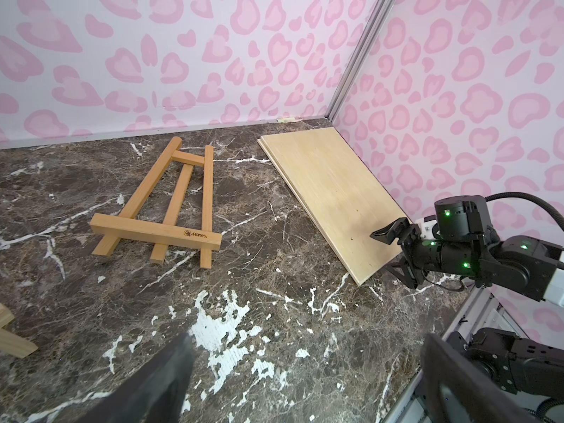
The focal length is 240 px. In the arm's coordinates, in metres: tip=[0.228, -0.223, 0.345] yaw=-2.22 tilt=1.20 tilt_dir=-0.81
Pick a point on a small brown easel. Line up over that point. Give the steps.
Small brown easel: pixel (120, 226)
Where the gripper would land: (216, 400)
Gap right in the image ≈ -0.197 m
Gap up in the image ≈ 0.200 m
Image right, in the arm's axes = (cos(yaw), sin(yaw)) = (cos(-2.22), sin(-2.22)) = (-0.605, -0.797)
Image up, in the arm's axes = (-sin(yaw), cos(yaw)) = (0.797, -0.605)
Move = gap right × image right + gap up × image up = -0.197 × (-0.605, -0.797) + 0.200 × (0.797, -0.605) = (0.279, 0.036) m
Goal = tip + move = (0.228, -0.223) + (0.279, 0.036) = (0.507, -0.187) m
Length of the move = √(0.279² + 0.036²) = 0.281 m
Lined up before moving (within 0.02 m)? 0.281 ≥ 0.02, so no
